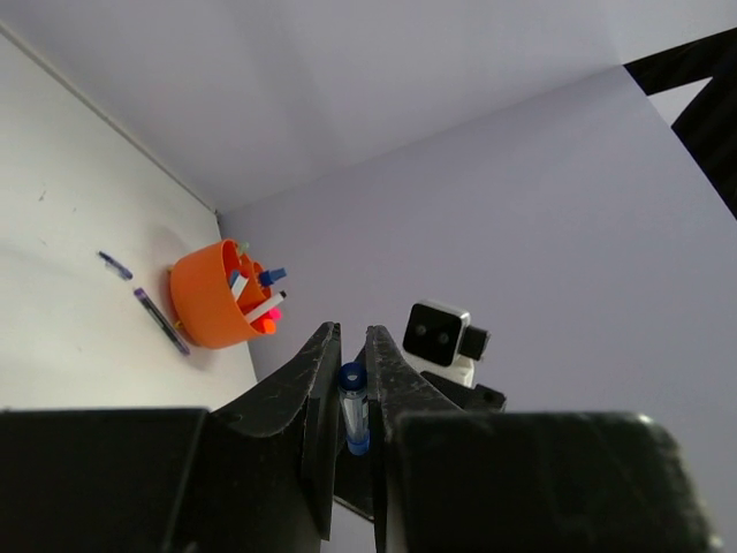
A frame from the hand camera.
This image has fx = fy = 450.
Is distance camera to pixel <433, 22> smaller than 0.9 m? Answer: Yes.
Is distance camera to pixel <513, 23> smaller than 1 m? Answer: Yes.
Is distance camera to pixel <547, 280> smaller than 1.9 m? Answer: Yes.
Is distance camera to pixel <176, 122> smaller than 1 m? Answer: Yes.
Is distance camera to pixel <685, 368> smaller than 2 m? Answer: Yes.
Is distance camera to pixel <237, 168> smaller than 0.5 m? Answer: No.
